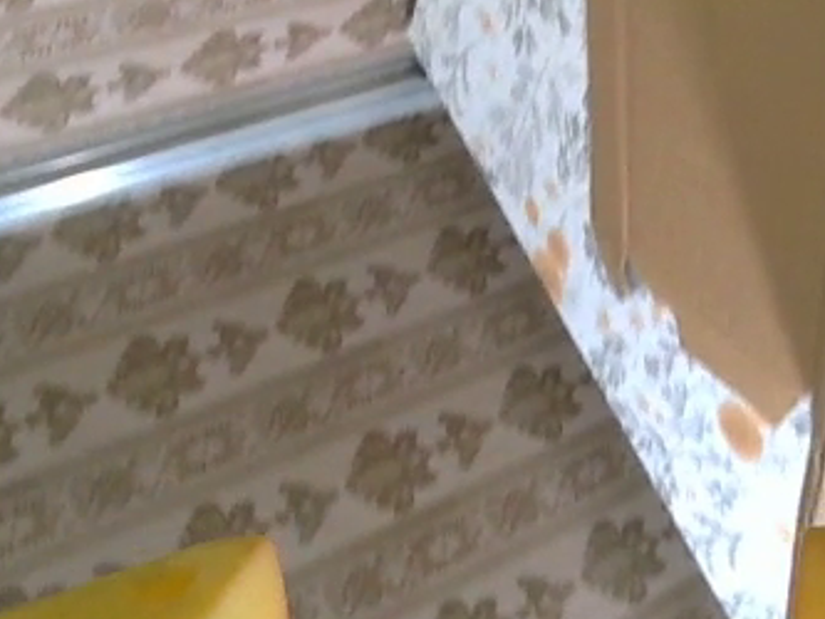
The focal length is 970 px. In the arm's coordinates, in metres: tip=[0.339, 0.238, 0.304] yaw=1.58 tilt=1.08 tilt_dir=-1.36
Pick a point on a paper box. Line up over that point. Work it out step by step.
Paper box: at (719, 43)
Spot straight below the gripper: right of the image
Gap right in the image ~ -0.297 m
Gap up in the image ~ -0.128 m
Image right, in the arm's axes = (cos(yaw), sin(yaw)) = (cos(1.58), sin(1.58)) = (-0.009, 1.000)
Image up, in the arm's axes = (-sin(yaw), cos(yaw)) = (-1.000, -0.009)
Move = gap right * image right + gap up * image up = -0.297 * (-0.009, 1.000) + (-0.128) * (-1.000, -0.009) = (0.131, -0.296) m
Goal = tip + move = (0.339, 0.238) + (0.131, -0.296) = (0.470, -0.058) m
Length of the move = sqrt(0.131**2 + (-0.296)**2) = 0.324 m
Lined up before the move (within 0.02 m)? 0.324 >= 0.02, so no
